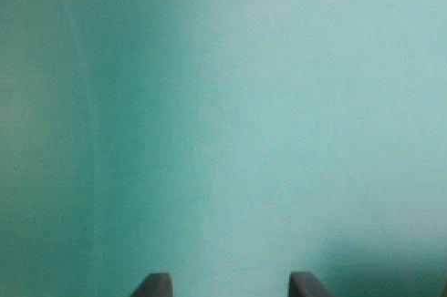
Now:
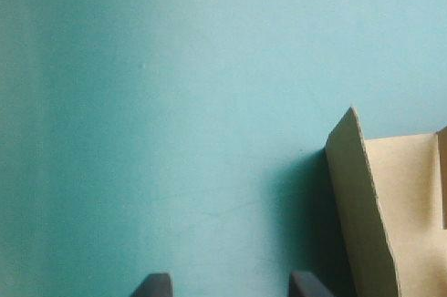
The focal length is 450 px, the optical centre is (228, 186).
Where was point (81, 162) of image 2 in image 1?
[133, 236]
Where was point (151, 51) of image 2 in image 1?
[203, 136]
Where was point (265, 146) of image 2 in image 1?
[306, 227]
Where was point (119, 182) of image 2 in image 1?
[166, 257]
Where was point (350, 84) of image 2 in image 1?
[389, 170]
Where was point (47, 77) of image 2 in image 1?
[109, 158]
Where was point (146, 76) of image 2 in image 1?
[197, 159]
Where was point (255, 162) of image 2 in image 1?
[296, 242]
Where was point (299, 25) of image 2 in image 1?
[340, 114]
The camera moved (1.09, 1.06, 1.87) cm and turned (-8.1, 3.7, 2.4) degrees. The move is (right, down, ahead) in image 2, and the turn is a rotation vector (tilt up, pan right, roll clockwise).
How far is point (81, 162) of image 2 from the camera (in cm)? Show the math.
In image 1: (133, 236)
Lens distortion: small
Without the rotation = (133, 236) rotated by (8.1, -3.7, -2.4) degrees = (104, 177)
Shift in x = 104 − 81 = 23 px
Pixels from centre = 104 − 228 = -124 px
Depth = (focal length × move right − pixels from centre × move ahead) / shift = (450 × 1.09 − (-124) × 1.87) / 23 = (490.5 − (-231.88)) / 23 = 722.38 / 23 = 31.4 cm
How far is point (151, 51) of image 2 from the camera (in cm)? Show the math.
In image 1: (203, 136)
Lens distortion: small
Without the rotation = (203, 136) rotated by (8.1, -3.7, -2.4) degrees = (169, 71)
Shift in y = 71 − 51 = 20 px
Pixels from centre = 71 − 186 = -115 px
Depth = (focal length × move down − pixels from centre × move ahead) / shift = (450 × 1.06 − (-115) × 1.87) / 20 = (477 − (-215.05)) / 20 = 692.05 / 20 = 34.6 cm
